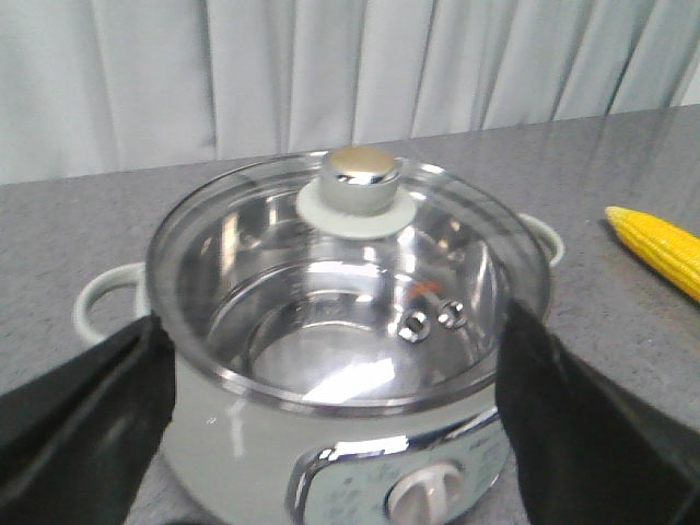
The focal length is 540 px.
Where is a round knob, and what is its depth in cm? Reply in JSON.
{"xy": [423, 498], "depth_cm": 25.0}
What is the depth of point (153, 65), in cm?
59.6
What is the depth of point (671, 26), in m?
0.834
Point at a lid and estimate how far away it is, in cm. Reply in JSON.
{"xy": [368, 325], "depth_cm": 39.5}
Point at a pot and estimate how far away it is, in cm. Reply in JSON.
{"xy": [329, 290], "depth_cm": 41.3}
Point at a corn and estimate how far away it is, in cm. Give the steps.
Position in the image: (669, 248)
Endpoints: (646, 262), (674, 225)
Apparent size = √((674 - 646)² + (262 - 225)²) = 46 px
Real size ≈ 4.5 cm
Distance from the camera = focal length × real size / apparent size = 540 × 4.5 / 46 = 52.8 cm
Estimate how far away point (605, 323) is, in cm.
48.3
